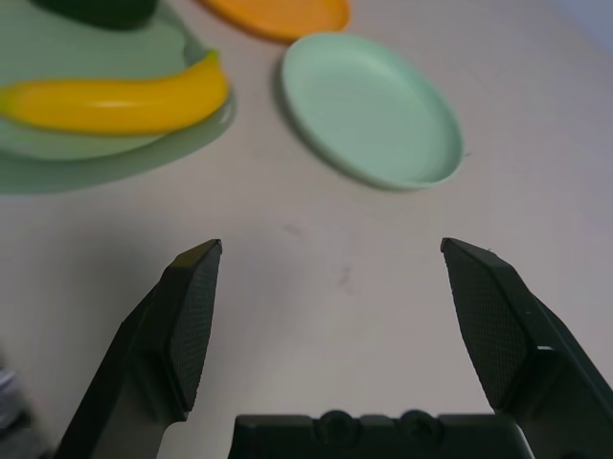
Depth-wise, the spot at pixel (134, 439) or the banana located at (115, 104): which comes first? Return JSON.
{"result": "spot at pixel (134, 439)"}
